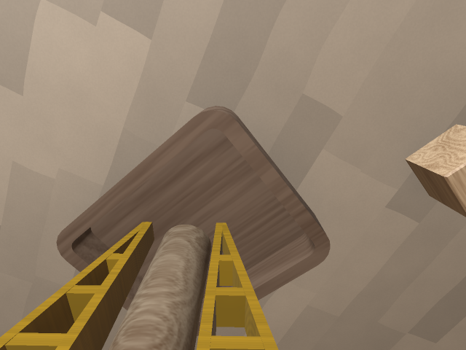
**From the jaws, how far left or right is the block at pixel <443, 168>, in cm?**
right 10.5 centimetres

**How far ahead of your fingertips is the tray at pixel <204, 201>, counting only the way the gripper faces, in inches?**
0.4 inches

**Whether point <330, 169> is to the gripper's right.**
yes

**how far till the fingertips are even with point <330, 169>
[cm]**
1.2 centimetres

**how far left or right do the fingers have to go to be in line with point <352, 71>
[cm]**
right 7.3 centimetres

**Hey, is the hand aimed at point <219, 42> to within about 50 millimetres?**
no

